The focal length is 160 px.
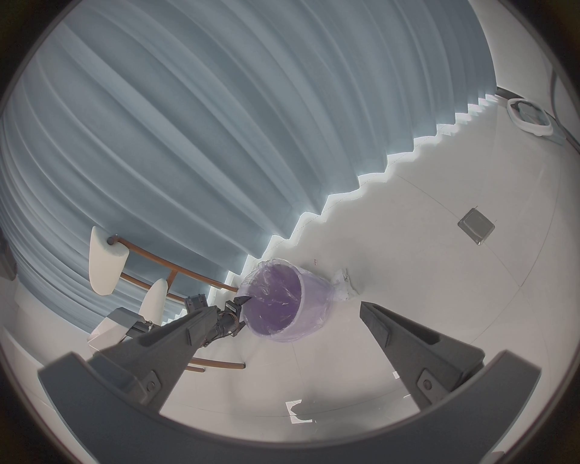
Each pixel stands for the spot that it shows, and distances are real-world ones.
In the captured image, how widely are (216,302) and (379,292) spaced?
0.984m

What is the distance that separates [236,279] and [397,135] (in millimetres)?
1221

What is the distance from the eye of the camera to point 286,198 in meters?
0.770

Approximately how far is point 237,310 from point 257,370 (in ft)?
1.242

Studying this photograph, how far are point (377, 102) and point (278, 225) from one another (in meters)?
0.714

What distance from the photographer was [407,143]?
0.613 metres

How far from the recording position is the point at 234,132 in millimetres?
505

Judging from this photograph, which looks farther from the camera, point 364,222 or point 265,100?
point 364,222

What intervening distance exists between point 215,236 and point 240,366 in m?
0.654

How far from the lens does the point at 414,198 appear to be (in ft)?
1.834

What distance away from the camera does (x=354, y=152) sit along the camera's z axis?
2.060 ft

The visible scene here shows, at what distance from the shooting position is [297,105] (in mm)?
452

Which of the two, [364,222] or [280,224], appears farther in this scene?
[280,224]

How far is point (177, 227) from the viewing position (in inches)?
25.17

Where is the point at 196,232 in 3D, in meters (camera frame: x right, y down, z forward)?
(-0.465, -0.003, 0.709)

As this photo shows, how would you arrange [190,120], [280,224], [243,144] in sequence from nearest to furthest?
[190,120] < [243,144] < [280,224]

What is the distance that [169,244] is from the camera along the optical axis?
2.287 feet

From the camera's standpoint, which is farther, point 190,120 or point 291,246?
point 291,246

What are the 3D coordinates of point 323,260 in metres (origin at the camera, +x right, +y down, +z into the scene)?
(0.150, 0.124, 0.681)

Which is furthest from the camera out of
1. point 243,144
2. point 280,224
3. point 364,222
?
point 280,224

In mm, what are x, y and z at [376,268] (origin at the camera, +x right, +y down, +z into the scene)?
(324, 131, 524)

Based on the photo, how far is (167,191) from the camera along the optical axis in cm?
49.8

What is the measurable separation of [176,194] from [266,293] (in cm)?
51.2
